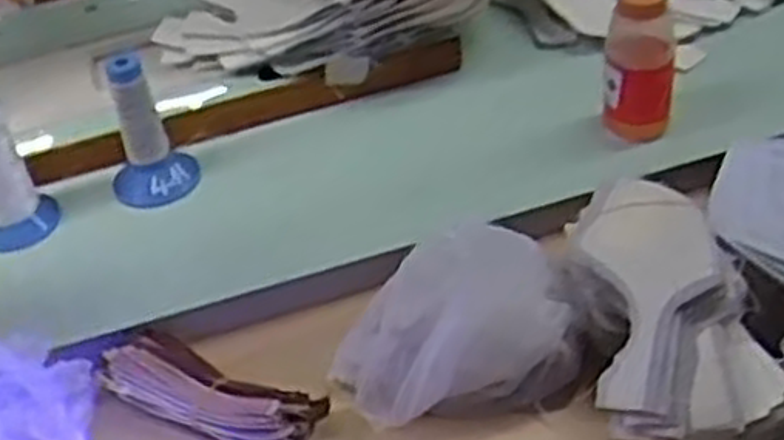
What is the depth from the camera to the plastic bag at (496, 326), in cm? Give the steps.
Edge pixels: (347, 334), (627, 332)
Real span parallel to the image plane ≈ 17.3 cm
Span in the image = √((627 − 347)² + (334 − 332)²) = 280 px
Focal length ≈ 1110 px
Depth = focal length × real span / span in the image = 1110 × 17.3 / 280 = 68.6 cm
